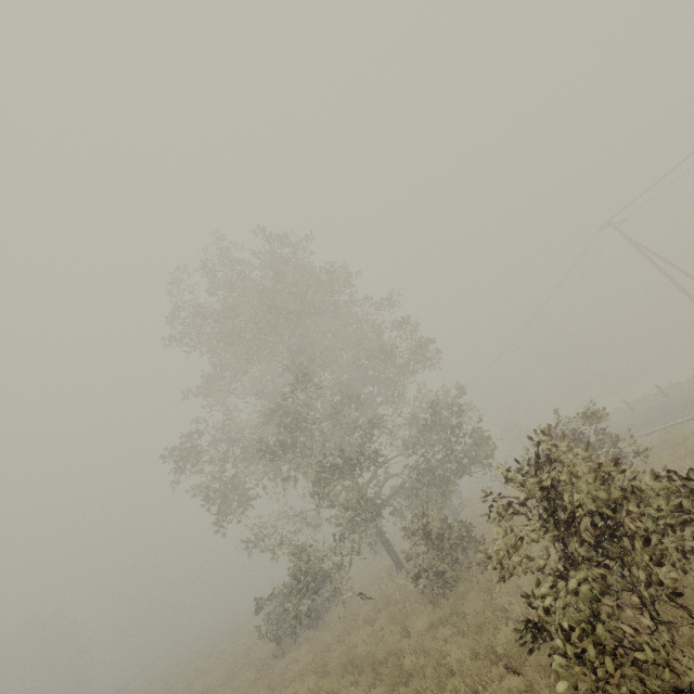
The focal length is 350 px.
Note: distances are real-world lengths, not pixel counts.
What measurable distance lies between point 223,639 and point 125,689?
15.6m

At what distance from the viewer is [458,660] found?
7.20 metres

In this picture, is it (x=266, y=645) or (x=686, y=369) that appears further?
(x=686, y=369)

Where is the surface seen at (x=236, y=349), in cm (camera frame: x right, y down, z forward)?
(-573, 14, 1808)

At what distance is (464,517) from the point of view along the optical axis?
19.9 m

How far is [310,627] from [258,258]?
18024mm

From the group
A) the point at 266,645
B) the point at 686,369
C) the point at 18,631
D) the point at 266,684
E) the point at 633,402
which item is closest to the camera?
the point at 266,684

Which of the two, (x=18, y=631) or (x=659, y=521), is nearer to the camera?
(x=659, y=521)

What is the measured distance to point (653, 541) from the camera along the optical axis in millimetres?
4055

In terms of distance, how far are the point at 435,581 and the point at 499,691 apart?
5.62m

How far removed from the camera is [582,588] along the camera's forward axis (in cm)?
400

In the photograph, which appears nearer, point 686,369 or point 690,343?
point 686,369

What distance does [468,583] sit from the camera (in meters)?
10.8

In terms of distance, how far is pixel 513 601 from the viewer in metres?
8.38

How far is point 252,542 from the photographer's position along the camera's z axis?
58.5 ft

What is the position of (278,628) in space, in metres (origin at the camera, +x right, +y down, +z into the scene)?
(-3.00, 12.26, 15.12)

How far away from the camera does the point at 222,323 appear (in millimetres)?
15914

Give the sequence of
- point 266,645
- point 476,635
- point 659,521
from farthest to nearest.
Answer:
point 266,645 → point 476,635 → point 659,521
